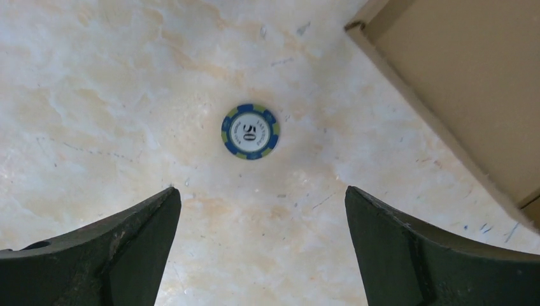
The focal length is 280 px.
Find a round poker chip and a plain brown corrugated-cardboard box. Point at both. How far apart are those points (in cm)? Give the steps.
Round poker chip: at (250, 127), depth ≈ 19.1 cm
Plain brown corrugated-cardboard box: at (454, 49), depth ≈ 17.7 cm
Difference in the image plane ≈ 14.2 cm
Depth difference = 19.1 - 17.7 = 1.4 cm
Straight-line distance = sqrt(difference in the image plane^2 + depth difference^2) = sqrt(14.2^2 + 1.4^2) = 14.3 cm
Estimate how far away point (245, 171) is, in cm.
20.3
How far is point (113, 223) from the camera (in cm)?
9.2
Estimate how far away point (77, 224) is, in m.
0.22
